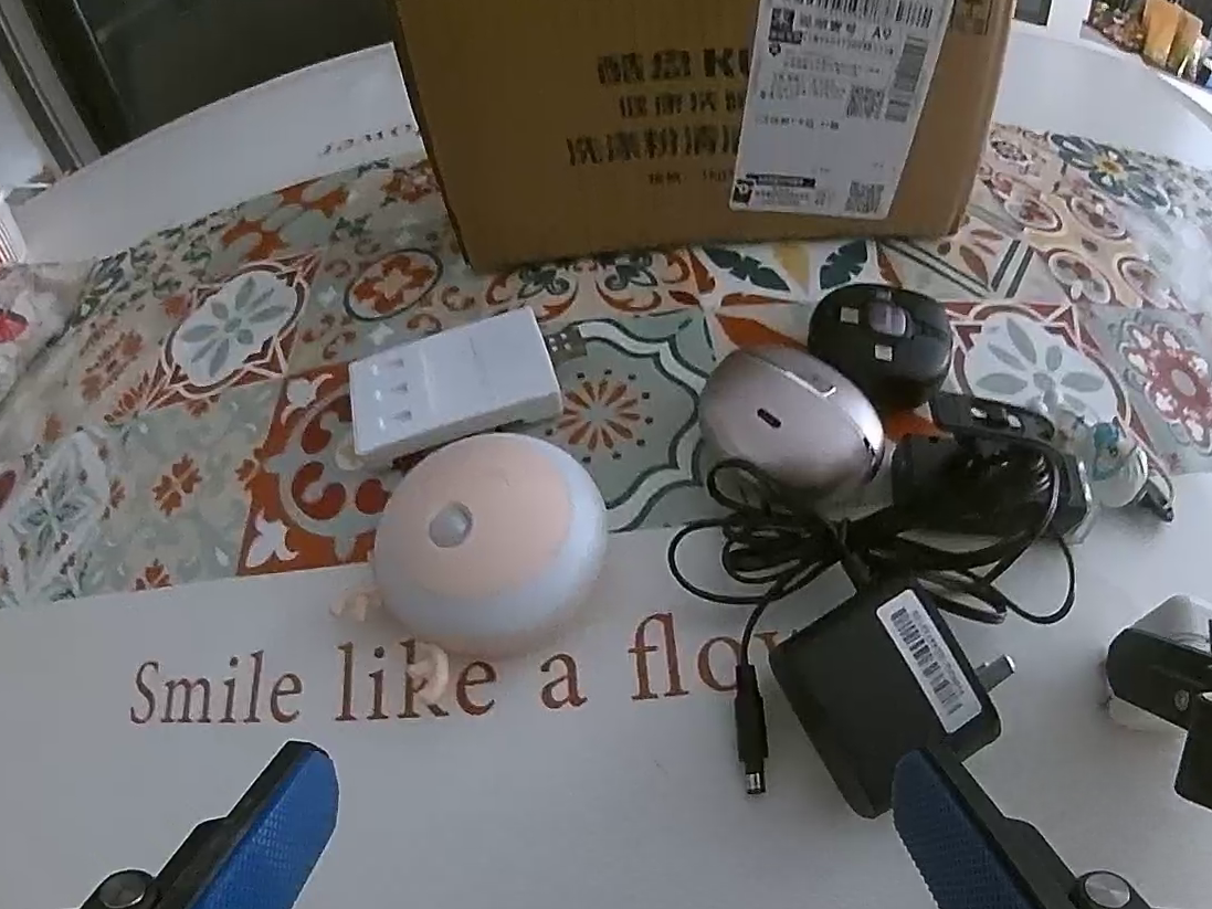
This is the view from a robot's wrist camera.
<question>Wider than 3 centimetres? I mean the silver mouse.</question>
<answer>yep</answer>
<question>What's the distance from my viewpoint to the white charger cube located at (477, 376) (cm)?</question>
<answer>23.3 centimetres</answer>
